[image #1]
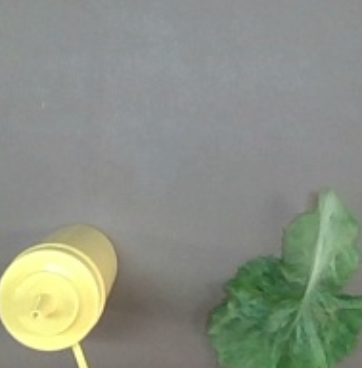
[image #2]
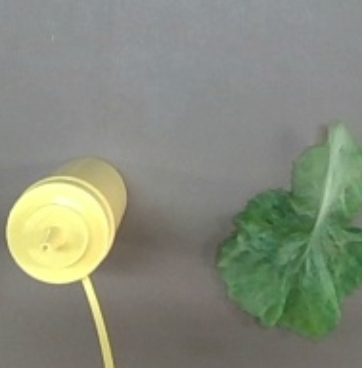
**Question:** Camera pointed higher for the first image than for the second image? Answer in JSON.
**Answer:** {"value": "yes"}

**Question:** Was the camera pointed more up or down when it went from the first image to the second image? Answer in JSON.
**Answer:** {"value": "down"}

